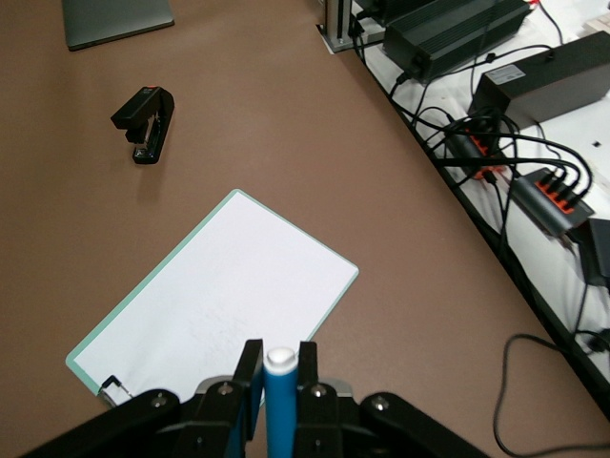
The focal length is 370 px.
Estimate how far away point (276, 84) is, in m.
0.66
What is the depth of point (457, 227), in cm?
50.9
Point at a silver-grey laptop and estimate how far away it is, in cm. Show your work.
Position in the image: (93, 23)
Edge pixels: (65, 25), (171, 25)
Apparent span = 171 − 65 = 106 px
Physical span ≈ 21.4 cm
Depth = focal length × physical span / apparent span = 370 × 21.4 / 106 = 74.7 cm
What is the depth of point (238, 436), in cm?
10.5
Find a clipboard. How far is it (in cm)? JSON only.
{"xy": [246, 277], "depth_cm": 48.0}
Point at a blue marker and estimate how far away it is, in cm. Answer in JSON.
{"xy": [280, 364], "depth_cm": 14.0}
